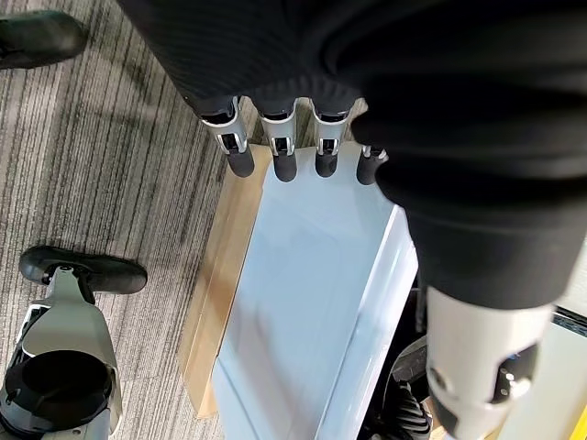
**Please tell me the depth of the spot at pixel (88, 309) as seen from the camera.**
Estimated at 14in.

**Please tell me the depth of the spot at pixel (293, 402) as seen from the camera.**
Estimated at 10in.

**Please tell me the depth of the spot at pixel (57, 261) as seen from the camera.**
Estimated at 19in.

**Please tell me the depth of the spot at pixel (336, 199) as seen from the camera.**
Estimated at 11in.

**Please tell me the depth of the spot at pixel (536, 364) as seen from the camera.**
Estimated at 3in.

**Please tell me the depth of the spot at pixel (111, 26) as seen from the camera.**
Estimated at 18in.

